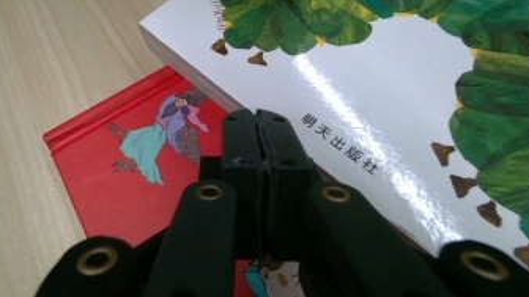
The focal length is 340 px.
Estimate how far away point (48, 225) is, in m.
0.117
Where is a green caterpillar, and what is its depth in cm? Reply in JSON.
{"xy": [498, 121], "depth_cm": 9.9}
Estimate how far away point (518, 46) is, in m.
0.111
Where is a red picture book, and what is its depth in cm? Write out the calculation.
Pixel: (114, 175)
Endpoints: (72, 199), (224, 114)
Size in the image = sqrt((224 - 72)**2 + (199 - 114)**2) = 174 px
Real size ~ 5.9 cm
Distance = focal length * real size / size in the image = 340 * 5.9 / 174 = 11.5 cm
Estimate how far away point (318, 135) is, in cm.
10.1
